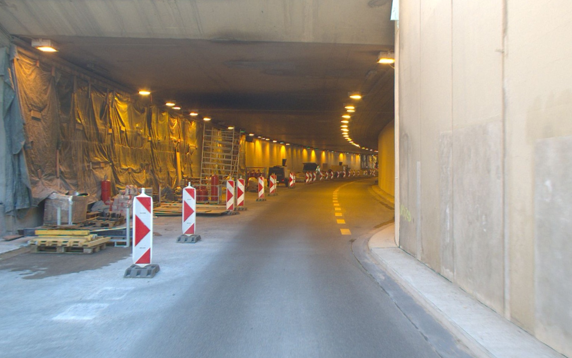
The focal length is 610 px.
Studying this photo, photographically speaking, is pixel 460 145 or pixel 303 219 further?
pixel 303 219

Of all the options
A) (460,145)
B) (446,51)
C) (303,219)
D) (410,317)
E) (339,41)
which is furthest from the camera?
(303,219)

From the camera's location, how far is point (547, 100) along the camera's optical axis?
211 inches

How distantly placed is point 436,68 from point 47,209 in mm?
10443

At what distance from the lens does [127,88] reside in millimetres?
23124

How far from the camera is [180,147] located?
1278 inches

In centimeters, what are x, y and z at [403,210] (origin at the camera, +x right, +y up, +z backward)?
(234, -60, -1213)

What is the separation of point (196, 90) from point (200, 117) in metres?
13.2

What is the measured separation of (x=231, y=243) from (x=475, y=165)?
7193 mm

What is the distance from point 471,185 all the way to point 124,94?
1790 centimetres

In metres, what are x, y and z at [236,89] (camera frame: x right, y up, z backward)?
(-1.87, 3.28, -23.21)

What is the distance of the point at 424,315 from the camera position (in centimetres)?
697

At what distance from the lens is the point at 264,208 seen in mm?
25049

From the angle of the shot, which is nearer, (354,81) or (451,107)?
(451,107)

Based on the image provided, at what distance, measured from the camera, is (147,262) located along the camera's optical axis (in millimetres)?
9482

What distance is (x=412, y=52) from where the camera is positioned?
11.1 metres

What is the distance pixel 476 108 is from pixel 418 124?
10.7 ft

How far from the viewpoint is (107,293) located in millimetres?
7959

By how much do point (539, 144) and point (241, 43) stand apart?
1002 centimetres

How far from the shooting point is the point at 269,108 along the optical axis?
1206 inches

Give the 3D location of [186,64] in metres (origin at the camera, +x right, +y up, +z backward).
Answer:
(-2.91, 3.21, -17.83)

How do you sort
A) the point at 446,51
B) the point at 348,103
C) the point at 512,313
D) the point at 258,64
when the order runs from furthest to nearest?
the point at 348,103 > the point at 258,64 > the point at 446,51 > the point at 512,313

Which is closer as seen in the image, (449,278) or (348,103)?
(449,278)
